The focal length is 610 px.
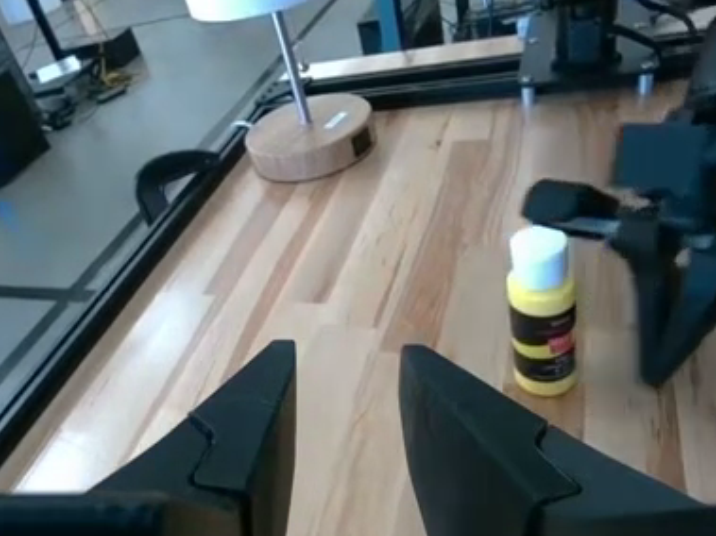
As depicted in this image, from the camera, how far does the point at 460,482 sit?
7.9 cm

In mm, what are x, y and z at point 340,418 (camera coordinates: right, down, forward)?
(-11, 92, 374)

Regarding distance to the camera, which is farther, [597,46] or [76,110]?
[76,110]

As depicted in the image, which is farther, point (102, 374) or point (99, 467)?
point (102, 374)

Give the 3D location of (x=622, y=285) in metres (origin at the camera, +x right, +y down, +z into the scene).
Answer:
(0.170, 0.012, 0.415)

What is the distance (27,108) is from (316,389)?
3.588 meters

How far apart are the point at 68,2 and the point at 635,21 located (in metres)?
5.035

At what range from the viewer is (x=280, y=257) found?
525 millimetres

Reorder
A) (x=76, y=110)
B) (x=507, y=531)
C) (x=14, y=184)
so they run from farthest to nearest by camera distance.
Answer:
(x=76, y=110) > (x=14, y=184) > (x=507, y=531)

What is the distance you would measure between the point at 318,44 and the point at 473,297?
3429mm

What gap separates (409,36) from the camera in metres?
1.755

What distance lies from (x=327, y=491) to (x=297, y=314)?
157 millimetres

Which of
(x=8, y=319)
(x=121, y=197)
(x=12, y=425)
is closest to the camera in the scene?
(x=12, y=425)

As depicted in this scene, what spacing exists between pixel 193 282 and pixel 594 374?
32.4cm

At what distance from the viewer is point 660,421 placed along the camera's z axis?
0.332 meters

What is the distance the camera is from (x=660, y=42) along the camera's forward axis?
0.633m

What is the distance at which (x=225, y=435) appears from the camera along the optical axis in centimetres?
6.9

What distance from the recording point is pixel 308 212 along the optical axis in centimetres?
57.5

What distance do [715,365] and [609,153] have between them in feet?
0.796

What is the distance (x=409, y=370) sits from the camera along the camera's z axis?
0.100 metres

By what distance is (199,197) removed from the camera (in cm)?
62.6

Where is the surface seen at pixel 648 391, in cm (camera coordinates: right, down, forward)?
(15.7, 6.8, 34.8)
